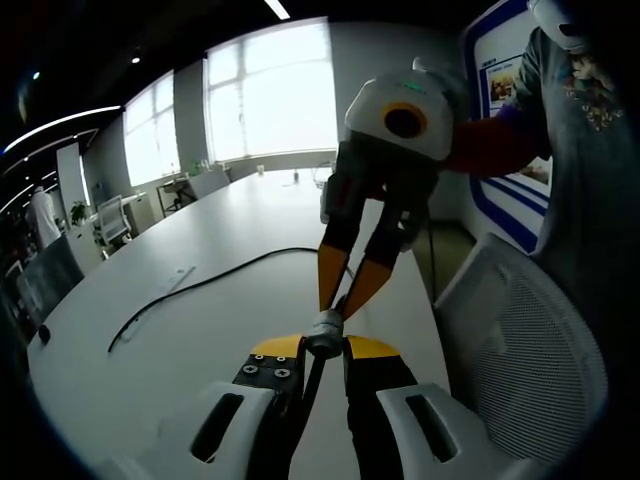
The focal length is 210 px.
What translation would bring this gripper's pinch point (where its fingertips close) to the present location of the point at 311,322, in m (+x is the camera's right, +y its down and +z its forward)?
(-0.024, 0.077, 0.224)

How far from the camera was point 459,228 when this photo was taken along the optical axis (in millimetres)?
2293

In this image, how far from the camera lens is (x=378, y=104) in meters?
0.105

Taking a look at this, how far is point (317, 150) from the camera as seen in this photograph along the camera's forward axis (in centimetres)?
228.8

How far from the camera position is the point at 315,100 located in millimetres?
2050

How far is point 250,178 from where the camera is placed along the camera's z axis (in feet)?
5.733

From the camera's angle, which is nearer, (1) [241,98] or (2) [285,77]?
(2) [285,77]

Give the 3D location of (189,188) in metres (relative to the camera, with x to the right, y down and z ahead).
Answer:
(-1.952, -0.778, 2.574)

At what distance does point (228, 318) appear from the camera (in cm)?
34.6

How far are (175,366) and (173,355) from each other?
0.083 ft

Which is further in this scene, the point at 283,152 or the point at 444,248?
the point at 283,152

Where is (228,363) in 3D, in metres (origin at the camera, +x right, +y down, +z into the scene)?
(-0.145, 0.185, 0.261)

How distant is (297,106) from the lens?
6.976 ft

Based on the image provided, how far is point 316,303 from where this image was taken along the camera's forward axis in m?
0.379

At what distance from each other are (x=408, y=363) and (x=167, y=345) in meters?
0.404

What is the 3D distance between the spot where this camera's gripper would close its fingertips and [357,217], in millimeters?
86

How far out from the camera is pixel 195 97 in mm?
2244

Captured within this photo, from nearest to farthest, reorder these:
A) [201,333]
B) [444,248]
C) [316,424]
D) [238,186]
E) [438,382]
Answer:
1. [316,424]
2. [438,382]
3. [201,333]
4. [238,186]
5. [444,248]

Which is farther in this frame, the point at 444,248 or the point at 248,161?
the point at 248,161

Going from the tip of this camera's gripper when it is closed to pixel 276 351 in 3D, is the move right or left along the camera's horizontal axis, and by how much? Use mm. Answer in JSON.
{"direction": "left", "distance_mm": 26}

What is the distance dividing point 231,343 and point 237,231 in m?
0.481

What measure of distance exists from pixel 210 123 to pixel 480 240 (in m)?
3.361

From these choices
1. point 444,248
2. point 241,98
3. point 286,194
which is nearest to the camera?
point 286,194

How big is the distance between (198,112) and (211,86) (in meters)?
0.454

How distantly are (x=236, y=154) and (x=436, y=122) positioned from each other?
3.006 m

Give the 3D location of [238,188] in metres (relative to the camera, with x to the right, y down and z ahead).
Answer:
(-0.615, -0.386, 1.413)

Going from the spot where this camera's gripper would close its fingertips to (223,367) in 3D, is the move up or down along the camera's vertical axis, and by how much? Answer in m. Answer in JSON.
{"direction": "down", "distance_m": 0.131}
